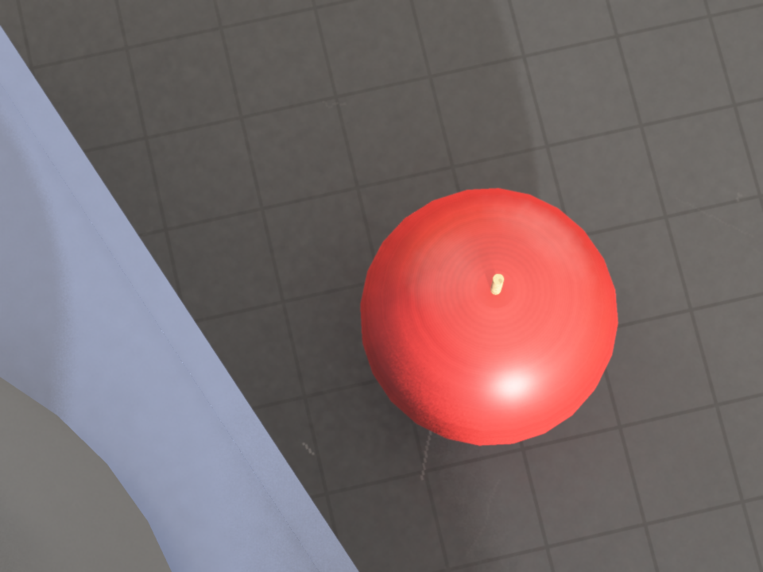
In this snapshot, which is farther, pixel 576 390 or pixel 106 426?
pixel 576 390

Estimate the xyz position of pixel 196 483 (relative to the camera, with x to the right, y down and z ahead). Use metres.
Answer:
(-0.034, 0.037, 0.408)

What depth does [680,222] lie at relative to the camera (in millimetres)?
579

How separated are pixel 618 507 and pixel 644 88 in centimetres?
11.3

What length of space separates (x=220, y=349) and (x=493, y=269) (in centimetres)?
8.9

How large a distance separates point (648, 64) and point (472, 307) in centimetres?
11.1

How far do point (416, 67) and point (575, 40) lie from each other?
0.143 ft

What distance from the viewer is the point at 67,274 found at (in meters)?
0.417

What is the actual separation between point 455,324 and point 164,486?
124 millimetres

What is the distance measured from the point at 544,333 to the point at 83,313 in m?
0.137

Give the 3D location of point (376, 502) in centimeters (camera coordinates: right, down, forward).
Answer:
(-0.1, 5.5, 56.1)

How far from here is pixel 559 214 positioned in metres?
0.534

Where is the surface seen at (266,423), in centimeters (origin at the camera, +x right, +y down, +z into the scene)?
(-3.0, 3.5, 56.5)

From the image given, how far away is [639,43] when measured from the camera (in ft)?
1.936

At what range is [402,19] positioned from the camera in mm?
591

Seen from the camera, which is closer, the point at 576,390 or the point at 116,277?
the point at 116,277

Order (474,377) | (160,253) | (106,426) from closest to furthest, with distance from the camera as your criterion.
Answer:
(106,426)
(474,377)
(160,253)

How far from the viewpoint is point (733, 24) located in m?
0.592

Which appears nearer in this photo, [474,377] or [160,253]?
[474,377]

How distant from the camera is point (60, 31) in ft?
1.932

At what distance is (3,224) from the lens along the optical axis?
16.51 inches

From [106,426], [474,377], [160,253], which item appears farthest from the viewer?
[160,253]

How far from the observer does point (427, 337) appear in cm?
51.6
